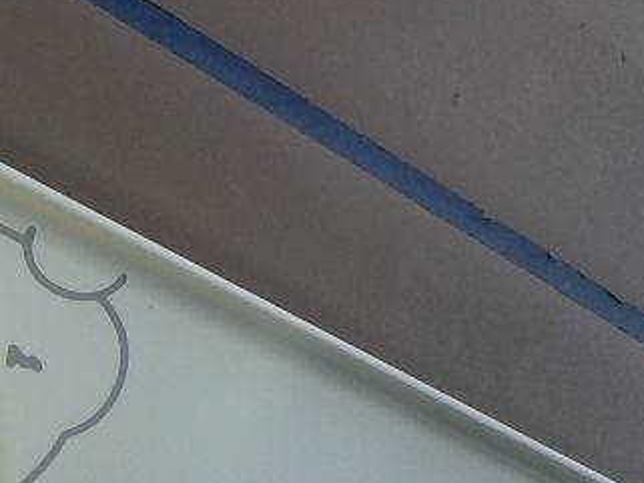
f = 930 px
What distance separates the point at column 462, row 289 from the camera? 0.315 m
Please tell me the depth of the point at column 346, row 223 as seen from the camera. 0.296 m
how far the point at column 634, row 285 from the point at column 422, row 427 0.098 m
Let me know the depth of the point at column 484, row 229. 0.317 m
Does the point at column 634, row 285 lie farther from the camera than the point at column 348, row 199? yes
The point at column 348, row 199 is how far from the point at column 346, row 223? 0.008 m
